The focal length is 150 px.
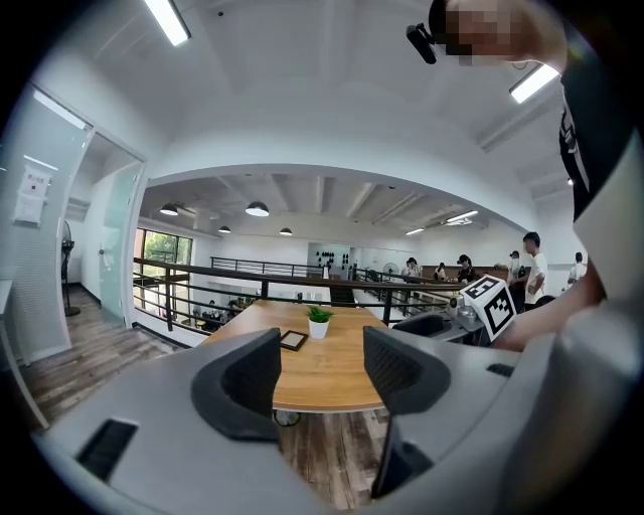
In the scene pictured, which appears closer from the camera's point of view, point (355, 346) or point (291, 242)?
point (355, 346)

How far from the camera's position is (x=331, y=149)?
57.26 inches

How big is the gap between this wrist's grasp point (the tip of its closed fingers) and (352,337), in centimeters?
77.8

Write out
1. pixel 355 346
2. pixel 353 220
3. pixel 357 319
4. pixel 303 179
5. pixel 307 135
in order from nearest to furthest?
pixel 355 346
pixel 357 319
pixel 307 135
pixel 303 179
pixel 353 220

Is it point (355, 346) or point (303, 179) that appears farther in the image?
point (303, 179)

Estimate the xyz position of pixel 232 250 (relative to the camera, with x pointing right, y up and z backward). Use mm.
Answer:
(-4432, 297, -6827)

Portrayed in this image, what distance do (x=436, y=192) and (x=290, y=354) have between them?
2.237 meters

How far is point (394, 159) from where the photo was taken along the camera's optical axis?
4.903 feet

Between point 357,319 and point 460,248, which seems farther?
point 460,248

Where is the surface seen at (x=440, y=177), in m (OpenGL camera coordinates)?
(1.490, 1.016, -1.526)

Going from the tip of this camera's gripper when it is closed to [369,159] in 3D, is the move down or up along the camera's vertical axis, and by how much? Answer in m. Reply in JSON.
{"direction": "up", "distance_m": 1.132}

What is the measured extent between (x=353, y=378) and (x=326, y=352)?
189mm

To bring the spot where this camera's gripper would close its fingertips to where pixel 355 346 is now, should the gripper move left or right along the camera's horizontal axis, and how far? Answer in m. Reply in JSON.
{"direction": "right", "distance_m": 0.151}

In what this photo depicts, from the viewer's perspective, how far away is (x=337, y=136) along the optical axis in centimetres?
147.5

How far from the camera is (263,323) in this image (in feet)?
2.698

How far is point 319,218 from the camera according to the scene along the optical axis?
263.78 inches

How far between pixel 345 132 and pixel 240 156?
4.054 ft

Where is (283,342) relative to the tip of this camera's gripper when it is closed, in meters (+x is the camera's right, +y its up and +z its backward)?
(-0.193, -0.344, -0.528)

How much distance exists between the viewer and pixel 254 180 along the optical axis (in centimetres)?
408.2

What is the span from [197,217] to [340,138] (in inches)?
196.68

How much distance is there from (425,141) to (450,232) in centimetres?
499.5

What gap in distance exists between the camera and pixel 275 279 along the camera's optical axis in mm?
1400

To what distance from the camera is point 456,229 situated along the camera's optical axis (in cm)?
470.1

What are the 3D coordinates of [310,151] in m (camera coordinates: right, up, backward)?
(-0.138, 1.137, -1.438)

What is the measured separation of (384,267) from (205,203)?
27.186 feet

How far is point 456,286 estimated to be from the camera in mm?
1561

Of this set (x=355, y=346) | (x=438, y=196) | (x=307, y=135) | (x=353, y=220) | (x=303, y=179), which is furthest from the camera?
(x=353, y=220)
